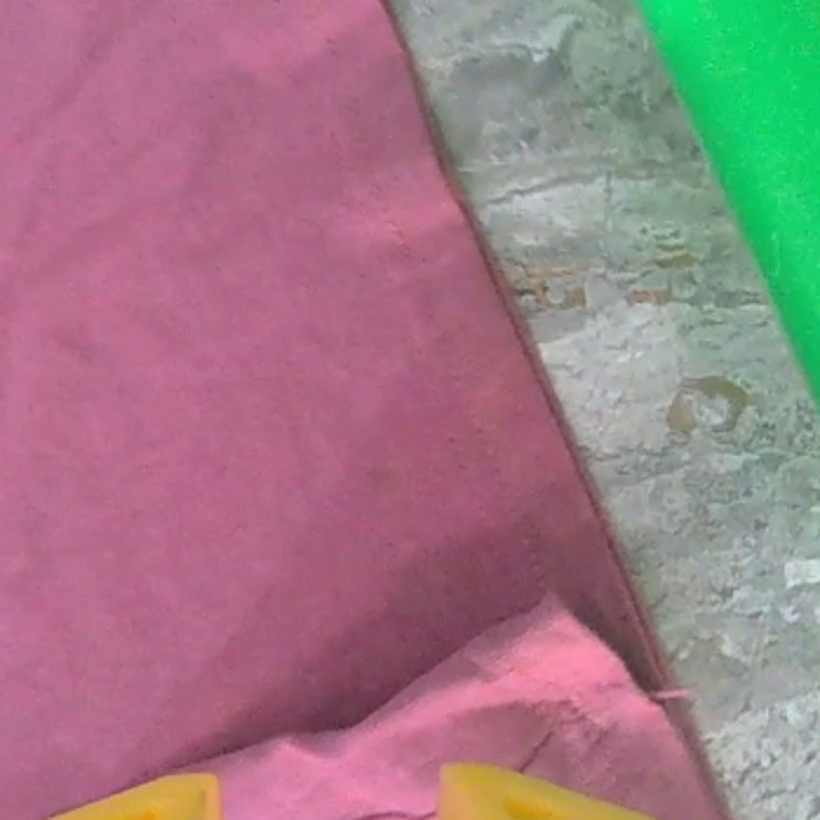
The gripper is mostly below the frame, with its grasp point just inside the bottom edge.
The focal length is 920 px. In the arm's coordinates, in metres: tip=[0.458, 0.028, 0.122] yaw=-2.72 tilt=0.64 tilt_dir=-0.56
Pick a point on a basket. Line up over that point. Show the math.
Basket: at (800, 5)
Going straight down, the gripper lands at: (506, 683)
Error right in the picture ≈ 0.048 m
Error up in the picture ≈ 0.077 m
Picture right, in the arm's axes = (cos(yaw), sin(yaw)) = (cos(-2.72), sin(-2.72)) = (-0.912, -0.409)
Picture up, in the arm's axes = (-sin(yaw), cos(yaw)) = (0.409, -0.912)
Move = error right × picture right + error up × picture up = 0.048 × (-0.912, -0.409) + 0.077 × (0.409, -0.912) = (-0.012, -0.090) m
Target = tip + move = (0.458, 0.028) + (-0.012, -0.090) = (0.446, -0.062) m
Length of the move = √((-0.012)² + (-0.090)²) = 0.091 m
Lined up already (within 0.02 m)? 0.091 ≥ 0.02, so no
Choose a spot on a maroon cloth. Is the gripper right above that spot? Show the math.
Maroon cloth: at (64, 419)
Going straight down, the gripper lands at: (506, 683)
Error right in the picture ≈ -0.112 m
Error up in the picture ≈ 0.059 m
Picture right, in the arm's axes = (cos(yaw), sin(yaw)) = (cos(-2.72), sin(-2.72)) = (-0.912, -0.409)
Picture up, in the arm's axes = (-sin(yaw), cos(yaw)) = (0.409, -0.912)
Move = error right × picture right + error up × picture up = -0.112 × (-0.912, -0.409) + 0.059 × (0.409, -0.912) = (0.126, -0.008) m
Target = tip + move = (0.458, 0.028) + (0.126, -0.008) = (0.584, 0.020) m
Length of the move = √(0.126² + (-0.008)²) = 0.126 m
Lined up (within 0.02 m)? 0.126 ≥ 0.02, so no
